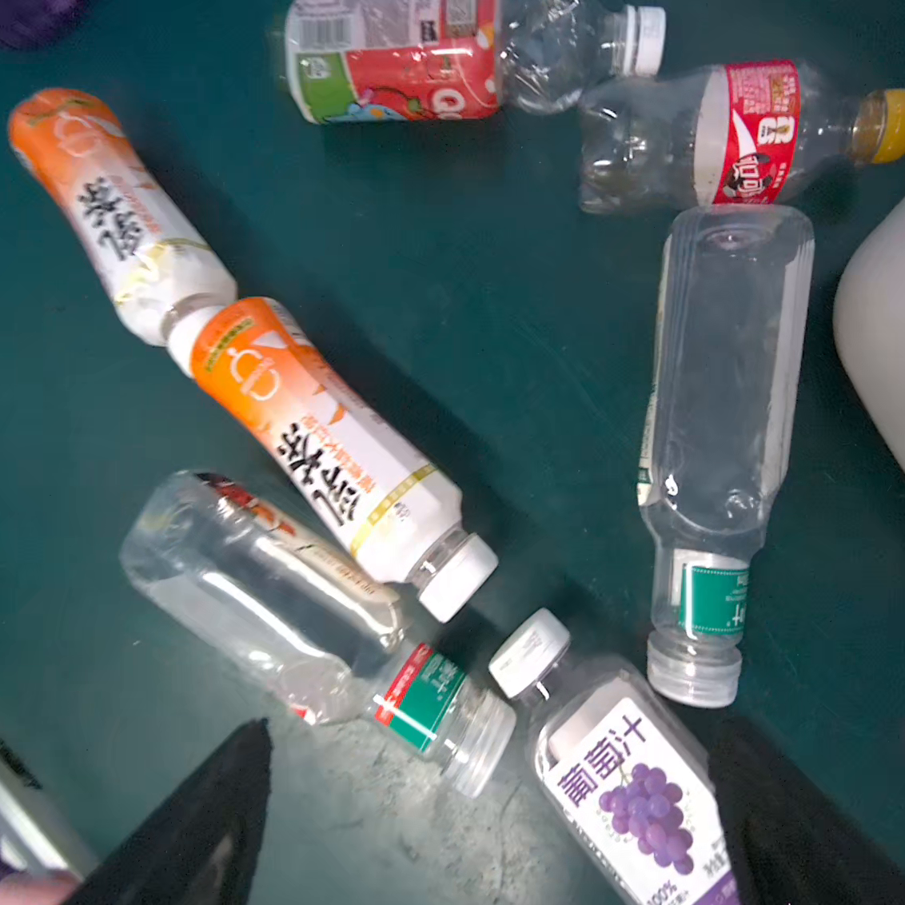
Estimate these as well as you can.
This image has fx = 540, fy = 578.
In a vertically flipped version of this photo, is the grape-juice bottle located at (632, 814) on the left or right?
right
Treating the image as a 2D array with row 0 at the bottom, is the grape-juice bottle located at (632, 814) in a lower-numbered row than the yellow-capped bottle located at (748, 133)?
yes
